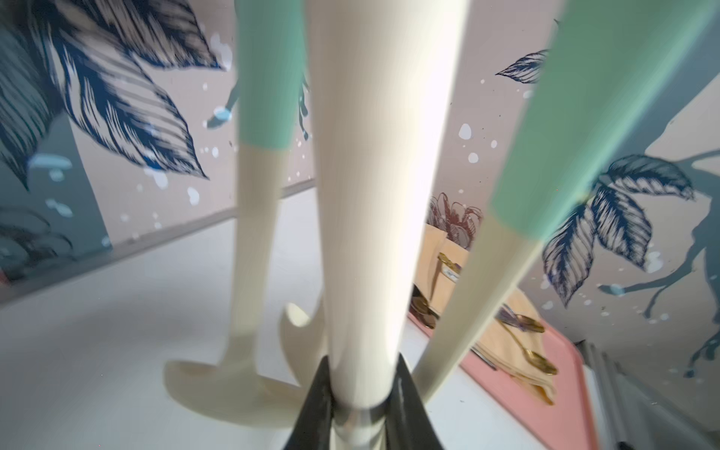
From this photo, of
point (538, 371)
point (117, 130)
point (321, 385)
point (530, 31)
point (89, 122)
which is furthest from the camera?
point (530, 31)

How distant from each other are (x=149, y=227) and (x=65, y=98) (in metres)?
0.18

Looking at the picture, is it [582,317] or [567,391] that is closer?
[567,391]

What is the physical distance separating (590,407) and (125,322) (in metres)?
0.72

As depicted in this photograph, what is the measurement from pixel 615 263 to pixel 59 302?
0.90 m

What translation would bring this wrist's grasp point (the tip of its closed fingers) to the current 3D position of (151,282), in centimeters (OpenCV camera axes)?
(-25.5, 2.2, 21.7)

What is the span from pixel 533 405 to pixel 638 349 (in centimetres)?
38.1

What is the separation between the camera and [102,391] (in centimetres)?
23.1

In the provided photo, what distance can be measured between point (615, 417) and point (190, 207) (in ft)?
2.76

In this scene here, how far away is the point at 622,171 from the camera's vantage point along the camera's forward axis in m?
0.49

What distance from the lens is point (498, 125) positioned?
56.7 centimetres

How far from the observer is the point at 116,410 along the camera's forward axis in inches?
8.90

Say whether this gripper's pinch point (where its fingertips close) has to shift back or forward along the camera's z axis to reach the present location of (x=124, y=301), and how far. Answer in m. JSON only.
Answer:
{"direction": "forward", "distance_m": 0.191}

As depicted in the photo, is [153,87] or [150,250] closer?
[153,87]

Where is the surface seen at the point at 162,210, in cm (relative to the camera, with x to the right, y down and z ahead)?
(-29.6, -1.3, 38.1)

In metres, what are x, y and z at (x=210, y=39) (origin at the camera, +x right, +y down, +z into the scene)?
(-0.186, -0.213, 0.320)

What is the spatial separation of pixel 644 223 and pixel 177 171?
841 mm

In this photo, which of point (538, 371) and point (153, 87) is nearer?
point (153, 87)

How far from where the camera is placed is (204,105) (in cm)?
35.9

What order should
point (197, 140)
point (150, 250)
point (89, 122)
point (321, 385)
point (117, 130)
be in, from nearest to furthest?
point (321, 385) < point (89, 122) < point (117, 130) < point (150, 250) < point (197, 140)

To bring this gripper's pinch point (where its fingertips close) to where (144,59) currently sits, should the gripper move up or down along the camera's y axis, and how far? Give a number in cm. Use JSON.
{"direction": "up", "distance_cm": 21.6}

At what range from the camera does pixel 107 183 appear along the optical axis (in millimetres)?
310

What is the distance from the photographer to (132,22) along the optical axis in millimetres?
255

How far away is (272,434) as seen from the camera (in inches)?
10.07

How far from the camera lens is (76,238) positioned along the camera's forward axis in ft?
1.01

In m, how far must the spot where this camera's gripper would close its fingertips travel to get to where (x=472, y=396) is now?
0.39

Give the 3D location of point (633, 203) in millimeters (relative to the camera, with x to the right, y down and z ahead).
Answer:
(537, -31, 493)
